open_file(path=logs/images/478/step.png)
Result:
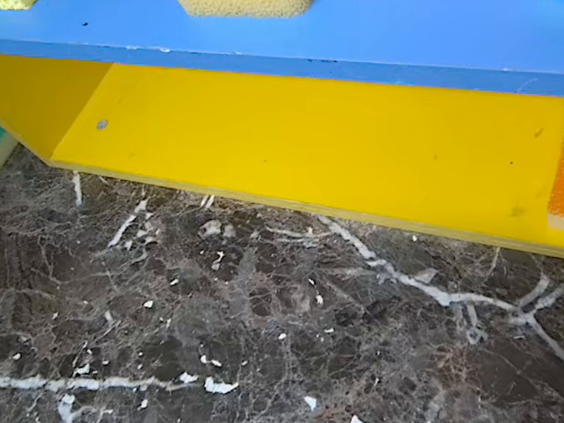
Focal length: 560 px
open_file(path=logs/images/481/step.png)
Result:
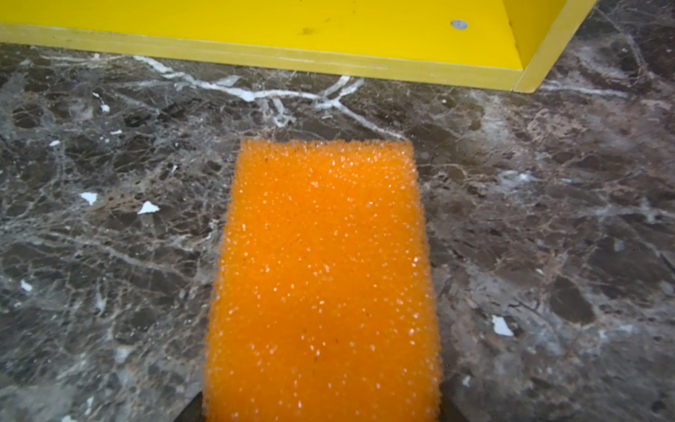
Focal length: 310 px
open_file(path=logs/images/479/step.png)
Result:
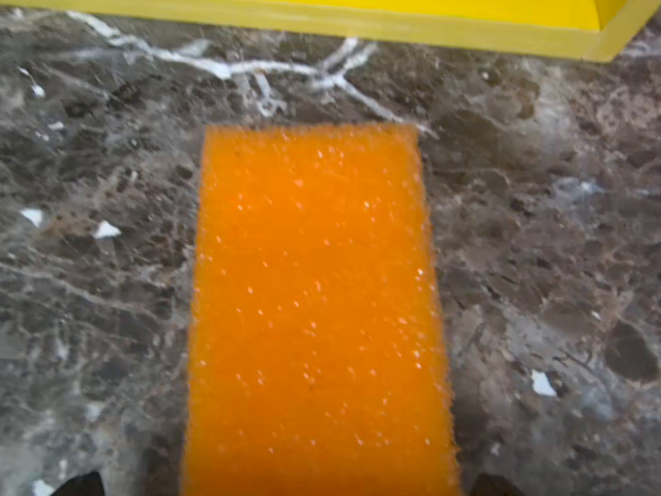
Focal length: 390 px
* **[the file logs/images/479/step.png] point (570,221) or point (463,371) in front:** point (463,371)
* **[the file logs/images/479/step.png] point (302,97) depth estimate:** 16.1 cm
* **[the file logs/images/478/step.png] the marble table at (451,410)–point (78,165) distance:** 33.9 cm
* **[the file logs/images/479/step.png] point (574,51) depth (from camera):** 17.6 cm
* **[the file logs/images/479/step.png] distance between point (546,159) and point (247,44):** 12.6 cm
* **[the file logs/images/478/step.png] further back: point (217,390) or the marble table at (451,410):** point (217,390)
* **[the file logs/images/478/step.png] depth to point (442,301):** 31.3 cm
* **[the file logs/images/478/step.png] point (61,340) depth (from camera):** 41.1 cm
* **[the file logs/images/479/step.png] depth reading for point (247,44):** 17.0 cm
